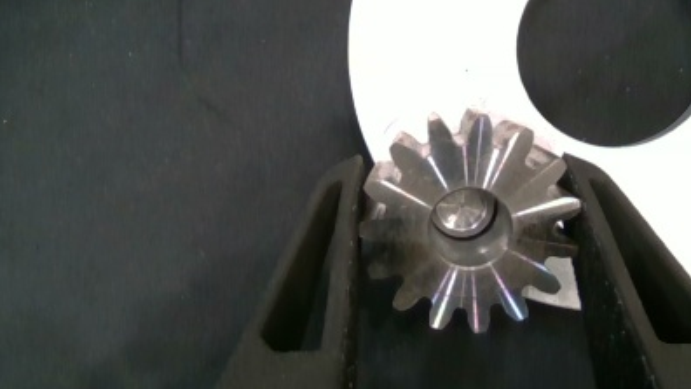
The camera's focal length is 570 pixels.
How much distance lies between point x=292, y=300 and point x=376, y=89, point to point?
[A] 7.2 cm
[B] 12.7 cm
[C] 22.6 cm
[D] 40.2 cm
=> A
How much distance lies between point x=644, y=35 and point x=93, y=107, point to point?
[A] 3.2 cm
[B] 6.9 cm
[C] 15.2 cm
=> C
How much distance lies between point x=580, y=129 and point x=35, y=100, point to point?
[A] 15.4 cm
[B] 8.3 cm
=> A
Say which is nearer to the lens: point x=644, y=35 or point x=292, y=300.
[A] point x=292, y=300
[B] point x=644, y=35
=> A
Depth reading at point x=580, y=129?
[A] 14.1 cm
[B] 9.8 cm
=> A
